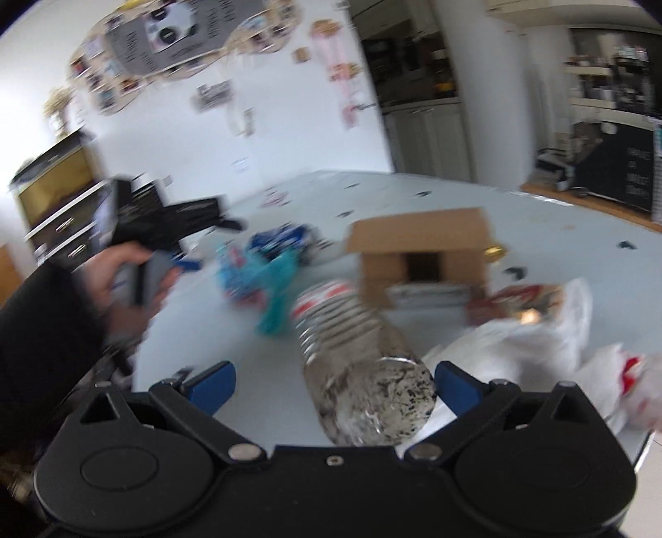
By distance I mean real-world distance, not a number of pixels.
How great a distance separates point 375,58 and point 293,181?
107.25 inches

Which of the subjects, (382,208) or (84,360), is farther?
(382,208)

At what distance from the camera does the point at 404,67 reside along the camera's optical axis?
8.529ft

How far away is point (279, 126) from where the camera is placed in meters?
1.084

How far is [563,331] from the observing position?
0.160m

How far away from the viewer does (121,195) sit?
0.285 m

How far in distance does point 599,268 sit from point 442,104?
2348mm

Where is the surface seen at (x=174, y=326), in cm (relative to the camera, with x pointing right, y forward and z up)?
(-25.5, 43.2, -5.9)

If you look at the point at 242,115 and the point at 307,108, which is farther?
the point at 307,108

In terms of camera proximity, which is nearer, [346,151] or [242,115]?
[242,115]

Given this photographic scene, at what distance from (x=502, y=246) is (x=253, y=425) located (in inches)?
14.11

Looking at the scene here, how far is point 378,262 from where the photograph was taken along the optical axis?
297 mm

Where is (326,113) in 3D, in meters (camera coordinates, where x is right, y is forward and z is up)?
(-0.050, 1.146, 0.732)

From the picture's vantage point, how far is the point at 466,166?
2201mm

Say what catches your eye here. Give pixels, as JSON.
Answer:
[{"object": "small cardboard box", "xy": [422, 257]}, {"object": "clear ribbed plastic bottle", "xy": [356, 356]}, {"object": "white plastic bag", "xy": [534, 339]}]

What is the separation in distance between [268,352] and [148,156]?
0.994m

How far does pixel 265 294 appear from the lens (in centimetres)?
39.4

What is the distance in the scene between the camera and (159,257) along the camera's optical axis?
0.298 m
